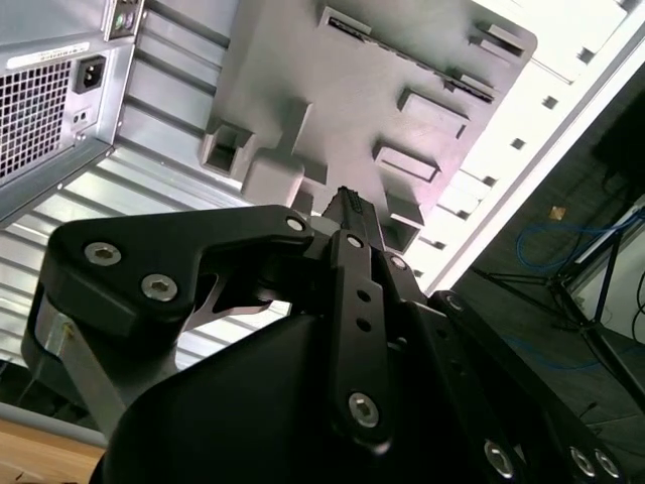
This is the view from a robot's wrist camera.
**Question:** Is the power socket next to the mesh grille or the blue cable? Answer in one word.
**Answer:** Grille

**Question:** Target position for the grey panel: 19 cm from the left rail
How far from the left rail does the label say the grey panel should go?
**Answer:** The label says it should go 19 cm from the left rail.

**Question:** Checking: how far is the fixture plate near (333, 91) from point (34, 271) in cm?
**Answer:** As the crow flies, the fixture plate near (333, 91) to point (34, 271) is 38.5 centimetres.

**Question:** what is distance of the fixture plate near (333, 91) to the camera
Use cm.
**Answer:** The distance between the lens and the fixture plate near (333, 91) is 32.3 centimetres.

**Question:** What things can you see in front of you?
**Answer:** I can see my black gripper, a grey moulded panel, a ridged metal surface, a metal unit with a mesh grille and power socket, a black stand and a blue cable.

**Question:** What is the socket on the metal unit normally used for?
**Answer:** Plugging in a power cord

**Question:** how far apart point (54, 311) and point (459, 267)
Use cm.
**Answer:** Straight-line distance, point (54, 311) to point (459, 267): 39.5 centimetres.

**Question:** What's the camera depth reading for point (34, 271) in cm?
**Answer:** The z-distance from the camera to point (34, 271) is 44.2 centimetres.

